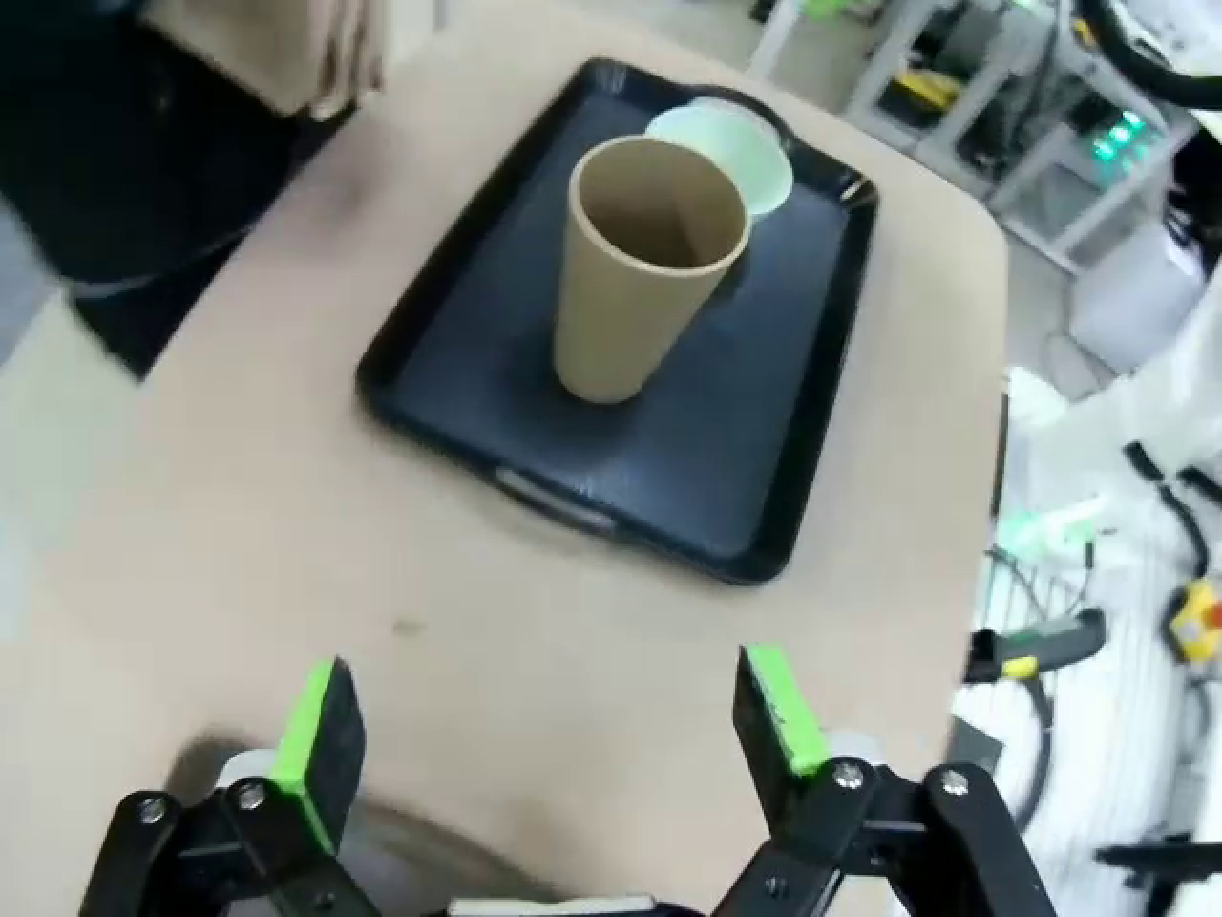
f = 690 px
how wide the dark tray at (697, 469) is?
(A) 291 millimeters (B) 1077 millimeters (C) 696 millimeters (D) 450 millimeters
A
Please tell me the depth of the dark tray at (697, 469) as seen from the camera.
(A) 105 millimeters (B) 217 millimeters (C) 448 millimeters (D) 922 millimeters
C
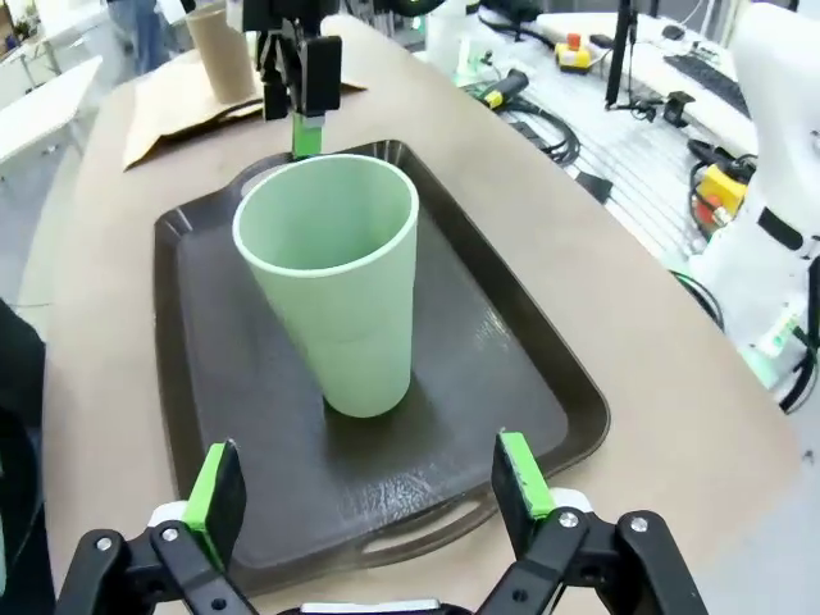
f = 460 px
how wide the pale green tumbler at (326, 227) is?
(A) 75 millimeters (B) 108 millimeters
A
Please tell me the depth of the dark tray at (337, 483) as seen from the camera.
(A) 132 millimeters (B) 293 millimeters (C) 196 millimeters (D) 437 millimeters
B
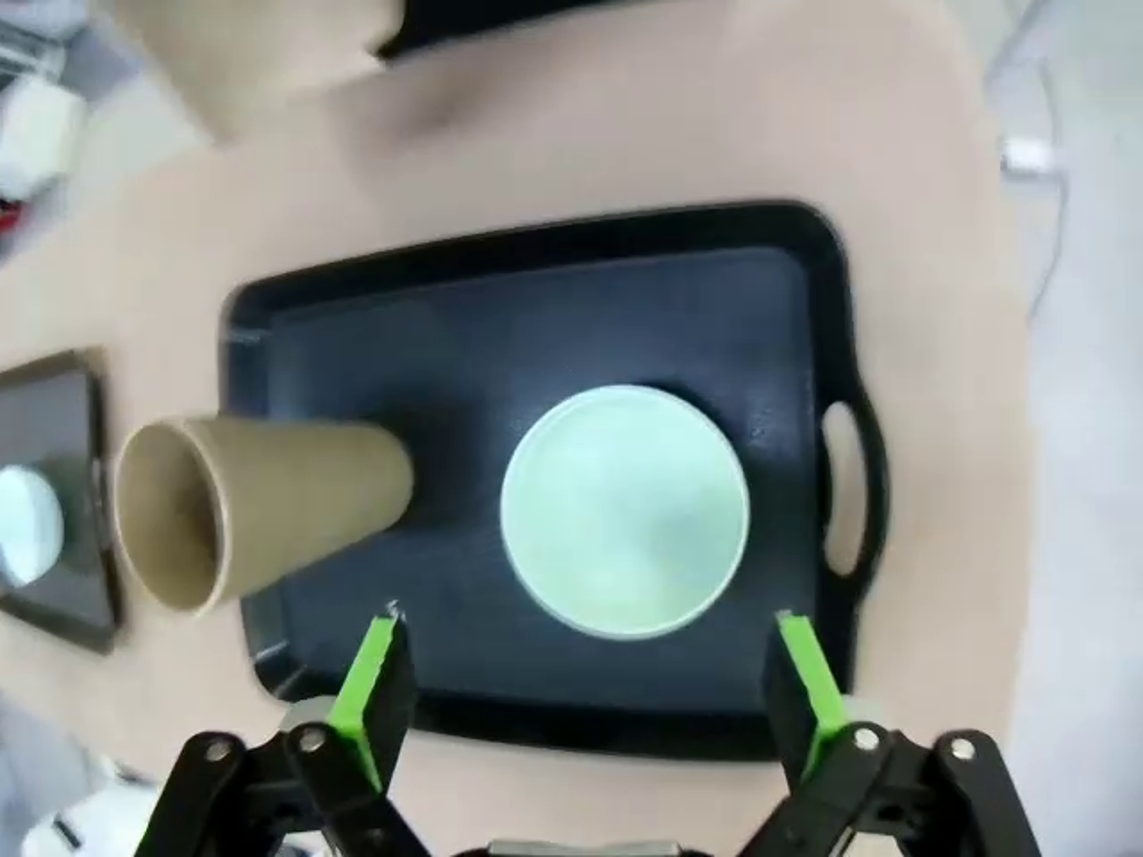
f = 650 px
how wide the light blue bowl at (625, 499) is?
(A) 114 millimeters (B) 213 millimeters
A
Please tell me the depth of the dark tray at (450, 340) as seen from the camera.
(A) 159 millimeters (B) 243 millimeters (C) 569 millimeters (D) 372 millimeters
D
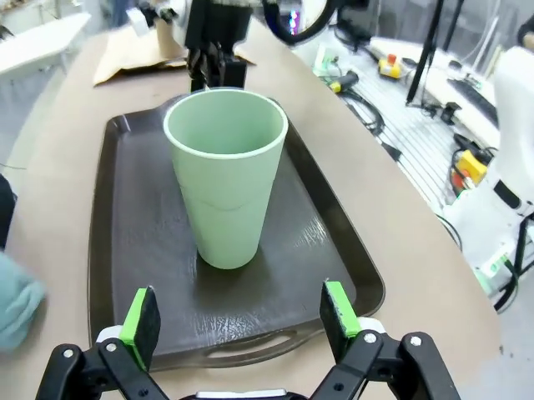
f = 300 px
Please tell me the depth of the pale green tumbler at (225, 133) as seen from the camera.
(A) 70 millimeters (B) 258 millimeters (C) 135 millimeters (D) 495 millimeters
B
